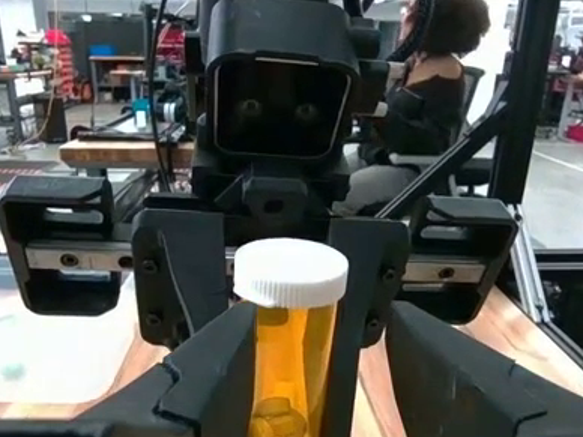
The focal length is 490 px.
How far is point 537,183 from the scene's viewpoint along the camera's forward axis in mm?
4246

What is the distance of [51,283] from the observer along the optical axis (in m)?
0.186

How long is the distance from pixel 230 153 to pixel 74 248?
0.222 feet

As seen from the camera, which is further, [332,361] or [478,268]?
[478,268]

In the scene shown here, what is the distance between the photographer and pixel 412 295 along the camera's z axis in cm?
19.3

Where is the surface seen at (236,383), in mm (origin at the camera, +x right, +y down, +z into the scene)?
(-9, 27, 77)

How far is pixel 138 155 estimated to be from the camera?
63.11 inches

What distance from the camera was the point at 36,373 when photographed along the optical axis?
45.9 cm

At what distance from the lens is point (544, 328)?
57.1 cm

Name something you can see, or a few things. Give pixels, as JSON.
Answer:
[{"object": "table", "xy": [493, 343]}]

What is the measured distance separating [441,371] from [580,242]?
3.388 meters

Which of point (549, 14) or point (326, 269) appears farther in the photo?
point (549, 14)

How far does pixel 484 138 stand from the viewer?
0.622 metres

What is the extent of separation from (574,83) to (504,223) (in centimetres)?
616.2

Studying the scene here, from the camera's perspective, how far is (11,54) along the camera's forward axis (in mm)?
4702

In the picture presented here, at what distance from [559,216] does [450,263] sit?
3.715 m

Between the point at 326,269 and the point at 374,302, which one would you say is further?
the point at 374,302

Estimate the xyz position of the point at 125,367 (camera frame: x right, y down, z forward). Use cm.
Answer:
(-16.6, 14.9, 47.7)
